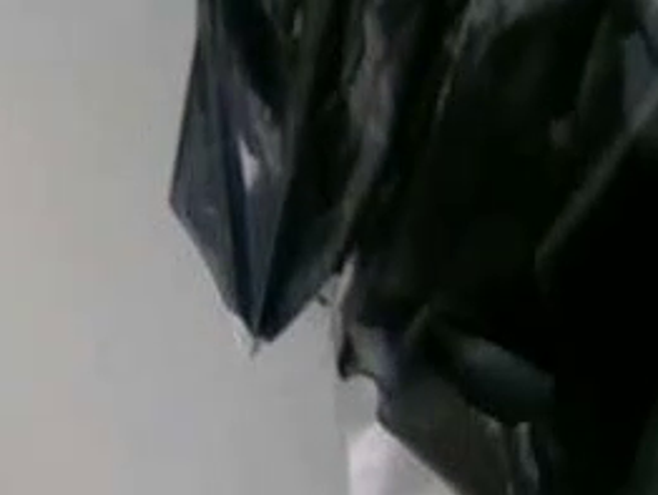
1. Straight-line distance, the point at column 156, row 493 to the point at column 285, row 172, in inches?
4.3 in
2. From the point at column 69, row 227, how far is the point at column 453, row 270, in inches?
5.0 in
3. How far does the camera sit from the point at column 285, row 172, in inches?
5.3 in
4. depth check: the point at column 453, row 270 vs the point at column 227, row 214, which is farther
the point at column 227, row 214
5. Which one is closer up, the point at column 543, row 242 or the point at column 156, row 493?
the point at column 543, row 242
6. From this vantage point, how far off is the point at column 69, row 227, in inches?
8.4 in
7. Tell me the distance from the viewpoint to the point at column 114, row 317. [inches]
8.4 in
